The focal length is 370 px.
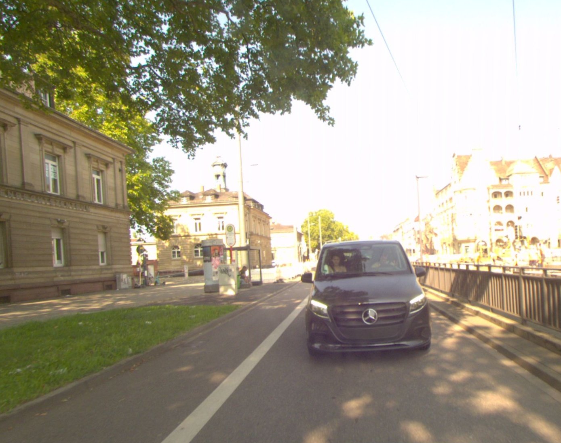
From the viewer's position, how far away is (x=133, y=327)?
32.7ft

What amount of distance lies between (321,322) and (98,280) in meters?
22.3

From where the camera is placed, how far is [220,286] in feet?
59.5

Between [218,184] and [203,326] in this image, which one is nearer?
[203,326]

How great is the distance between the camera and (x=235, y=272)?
1817cm

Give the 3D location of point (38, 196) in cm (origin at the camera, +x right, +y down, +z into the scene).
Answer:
(-1136, -102, 2091)

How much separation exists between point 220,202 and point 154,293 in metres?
34.0

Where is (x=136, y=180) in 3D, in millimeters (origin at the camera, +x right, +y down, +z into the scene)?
(-10952, -3055, 33007)

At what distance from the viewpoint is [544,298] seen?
174 inches

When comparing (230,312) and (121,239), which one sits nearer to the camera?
(230,312)

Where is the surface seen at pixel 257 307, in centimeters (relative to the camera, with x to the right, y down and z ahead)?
(-72, 332, 1421)

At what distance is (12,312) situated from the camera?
15917mm

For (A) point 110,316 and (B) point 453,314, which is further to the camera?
(A) point 110,316

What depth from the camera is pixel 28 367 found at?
22.3 ft

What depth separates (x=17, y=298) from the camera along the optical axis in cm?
1915

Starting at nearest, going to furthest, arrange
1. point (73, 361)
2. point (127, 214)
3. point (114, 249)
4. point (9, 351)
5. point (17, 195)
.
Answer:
point (73, 361)
point (9, 351)
point (17, 195)
point (114, 249)
point (127, 214)

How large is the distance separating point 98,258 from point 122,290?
103 inches

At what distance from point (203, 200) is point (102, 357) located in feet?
166

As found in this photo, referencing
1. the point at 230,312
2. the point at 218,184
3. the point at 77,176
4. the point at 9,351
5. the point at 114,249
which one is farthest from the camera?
the point at 218,184

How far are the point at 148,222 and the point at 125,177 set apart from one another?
24.2 ft

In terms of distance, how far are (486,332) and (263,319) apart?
6.55m

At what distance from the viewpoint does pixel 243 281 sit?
22358 mm

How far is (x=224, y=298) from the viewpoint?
17079mm
